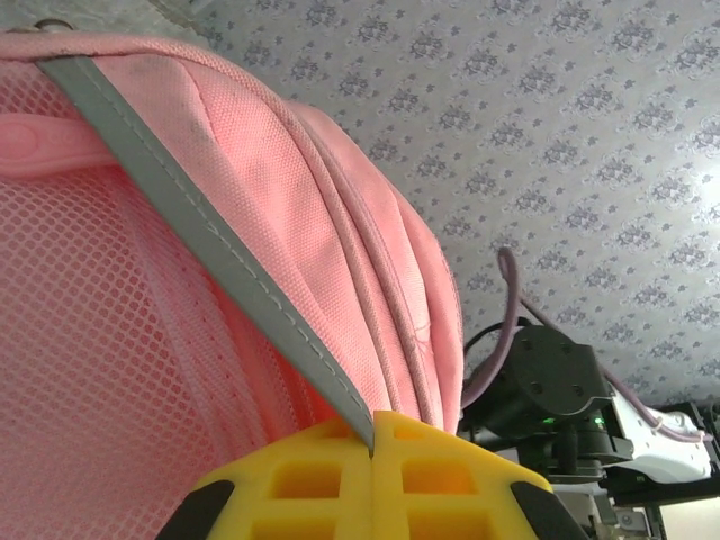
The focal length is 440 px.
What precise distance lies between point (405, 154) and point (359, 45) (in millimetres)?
185

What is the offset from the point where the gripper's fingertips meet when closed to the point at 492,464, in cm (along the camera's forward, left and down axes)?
(-2.5, -1.8, -0.5)

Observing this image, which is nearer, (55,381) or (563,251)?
(55,381)

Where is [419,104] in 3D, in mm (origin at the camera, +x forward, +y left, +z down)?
(710, -86, -269)

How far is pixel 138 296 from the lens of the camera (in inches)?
4.14

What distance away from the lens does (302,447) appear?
0.242 feet

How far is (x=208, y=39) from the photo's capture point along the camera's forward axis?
696 millimetres

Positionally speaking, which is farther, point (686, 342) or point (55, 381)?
point (686, 342)

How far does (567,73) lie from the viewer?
0.640m

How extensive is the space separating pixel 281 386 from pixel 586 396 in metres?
0.220

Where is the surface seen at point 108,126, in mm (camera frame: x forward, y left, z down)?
(84, 49, -28)

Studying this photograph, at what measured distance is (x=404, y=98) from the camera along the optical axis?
0.712 m

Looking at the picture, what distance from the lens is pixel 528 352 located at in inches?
10.49

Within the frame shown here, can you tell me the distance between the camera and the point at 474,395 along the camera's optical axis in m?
0.281

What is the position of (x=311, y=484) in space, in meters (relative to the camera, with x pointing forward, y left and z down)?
(0.072, 0.009, 0.035)

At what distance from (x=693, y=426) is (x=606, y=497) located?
0.128m

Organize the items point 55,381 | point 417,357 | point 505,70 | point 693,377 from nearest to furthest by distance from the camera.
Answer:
1. point 55,381
2. point 417,357
3. point 505,70
4. point 693,377

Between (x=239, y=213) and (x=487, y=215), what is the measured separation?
0.711m

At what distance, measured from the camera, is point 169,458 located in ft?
0.347

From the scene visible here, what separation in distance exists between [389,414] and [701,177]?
775 millimetres

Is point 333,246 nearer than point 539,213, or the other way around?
point 333,246

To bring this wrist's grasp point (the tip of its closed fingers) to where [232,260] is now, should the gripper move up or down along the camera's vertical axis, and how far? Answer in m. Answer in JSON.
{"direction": "up", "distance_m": 0.037}

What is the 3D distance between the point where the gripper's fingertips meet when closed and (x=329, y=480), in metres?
0.023

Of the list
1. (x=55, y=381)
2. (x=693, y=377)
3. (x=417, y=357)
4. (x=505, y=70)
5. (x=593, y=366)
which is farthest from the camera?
(x=693, y=377)

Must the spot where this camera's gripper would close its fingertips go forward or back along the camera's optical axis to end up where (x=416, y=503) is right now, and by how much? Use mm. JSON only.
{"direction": "back", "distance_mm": 34}

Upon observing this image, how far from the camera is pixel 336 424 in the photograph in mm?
83
